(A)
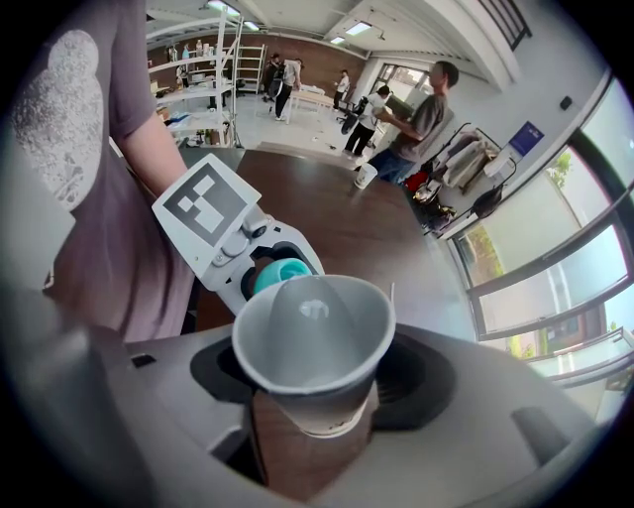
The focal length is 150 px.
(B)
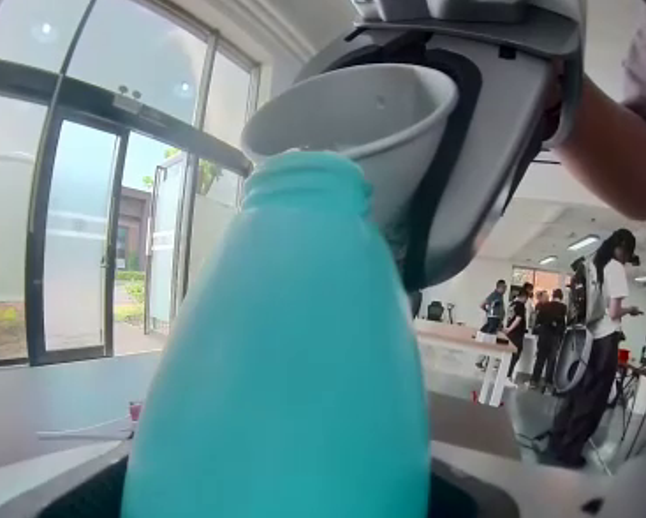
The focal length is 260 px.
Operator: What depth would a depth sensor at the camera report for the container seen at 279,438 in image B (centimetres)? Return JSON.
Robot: {"estimate_cm": 5}
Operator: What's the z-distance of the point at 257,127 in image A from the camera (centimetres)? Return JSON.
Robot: {"estimate_cm": 252}
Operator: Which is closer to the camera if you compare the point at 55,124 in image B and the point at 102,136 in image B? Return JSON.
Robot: {"estimate": "point at 55,124 in image B"}
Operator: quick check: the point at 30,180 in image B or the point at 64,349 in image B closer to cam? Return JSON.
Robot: {"estimate": "point at 30,180 in image B"}
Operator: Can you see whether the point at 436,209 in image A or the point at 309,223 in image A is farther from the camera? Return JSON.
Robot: {"estimate": "point at 436,209 in image A"}
